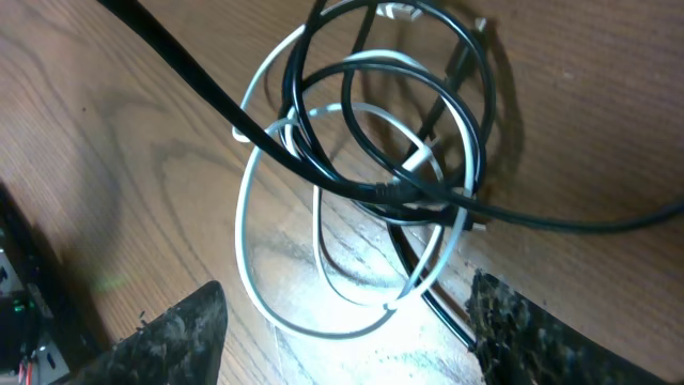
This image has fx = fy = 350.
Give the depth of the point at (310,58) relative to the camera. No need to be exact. 0.21 meters.
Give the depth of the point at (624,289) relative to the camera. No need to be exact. 0.13 meters.
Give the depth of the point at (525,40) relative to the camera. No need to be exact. 0.15 meters.
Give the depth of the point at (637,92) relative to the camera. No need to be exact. 0.13 meters.
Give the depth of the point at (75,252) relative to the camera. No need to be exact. 0.32 meters.
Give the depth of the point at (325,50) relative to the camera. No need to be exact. 0.20 meters.
